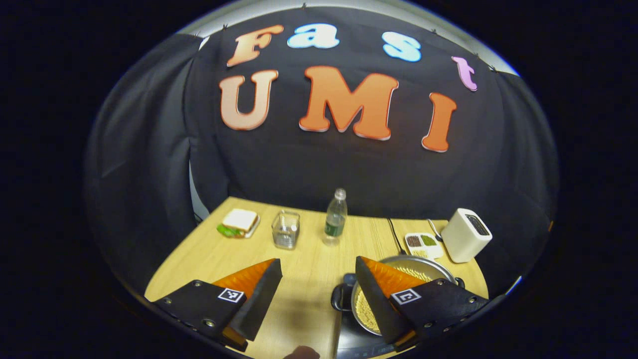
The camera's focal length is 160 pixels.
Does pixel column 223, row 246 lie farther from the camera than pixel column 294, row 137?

no

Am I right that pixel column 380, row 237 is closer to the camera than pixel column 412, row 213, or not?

yes

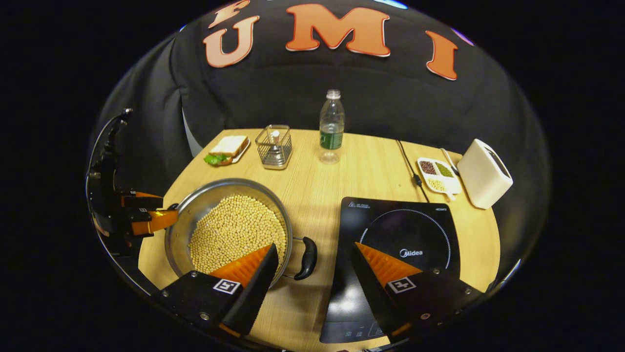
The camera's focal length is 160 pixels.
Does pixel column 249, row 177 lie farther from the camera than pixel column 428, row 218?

yes

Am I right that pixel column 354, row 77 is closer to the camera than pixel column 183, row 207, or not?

no

